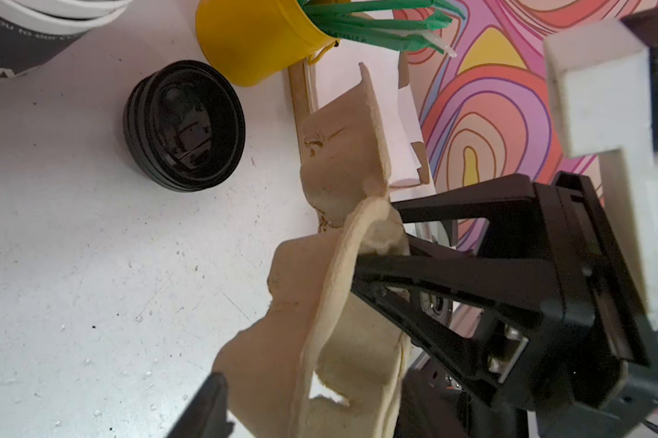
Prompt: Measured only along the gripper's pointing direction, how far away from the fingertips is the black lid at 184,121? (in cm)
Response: 22.7 cm

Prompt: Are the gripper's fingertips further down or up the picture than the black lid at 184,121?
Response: down

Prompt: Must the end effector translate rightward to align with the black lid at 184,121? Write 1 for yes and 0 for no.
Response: 0

